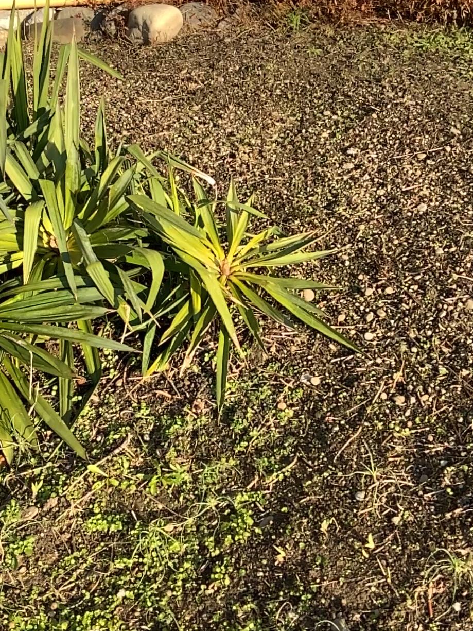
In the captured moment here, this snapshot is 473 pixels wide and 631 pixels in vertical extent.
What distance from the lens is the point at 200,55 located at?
14.8 ft

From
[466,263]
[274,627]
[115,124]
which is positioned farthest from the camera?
[115,124]

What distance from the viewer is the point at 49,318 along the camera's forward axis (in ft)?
7.04

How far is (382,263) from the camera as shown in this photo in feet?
8.20

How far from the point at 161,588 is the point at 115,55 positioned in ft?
12.0

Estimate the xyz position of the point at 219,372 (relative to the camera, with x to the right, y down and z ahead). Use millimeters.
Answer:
(-43, 146, 2112)

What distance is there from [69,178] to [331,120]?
5.42ft

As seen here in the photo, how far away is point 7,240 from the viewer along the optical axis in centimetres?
217

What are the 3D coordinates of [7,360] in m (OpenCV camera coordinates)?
(-0.59, 0.12, 2.10)

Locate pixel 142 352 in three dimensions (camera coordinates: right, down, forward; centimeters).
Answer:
(-25, 10, 215)

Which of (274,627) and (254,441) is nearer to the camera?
(274,627)

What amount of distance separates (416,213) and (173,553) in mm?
1557

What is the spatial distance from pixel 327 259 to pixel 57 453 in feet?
3.49

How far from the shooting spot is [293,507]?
1741 millimetres

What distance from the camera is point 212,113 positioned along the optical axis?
370 centimetres

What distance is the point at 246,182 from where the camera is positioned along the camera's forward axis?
9.97ft

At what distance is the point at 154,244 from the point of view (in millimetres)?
2386

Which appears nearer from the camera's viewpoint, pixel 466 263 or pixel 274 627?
pixel 274 627

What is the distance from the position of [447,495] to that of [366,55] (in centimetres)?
321

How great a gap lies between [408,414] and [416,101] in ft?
7.14

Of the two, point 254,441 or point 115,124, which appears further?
point 115,124

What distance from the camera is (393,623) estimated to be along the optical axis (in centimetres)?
149

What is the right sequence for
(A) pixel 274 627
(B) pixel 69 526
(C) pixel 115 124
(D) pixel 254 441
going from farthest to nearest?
(C) pixel 115 124
(D) pixel 254 441
(B) pixel 69 526
(A) pixel 274 627
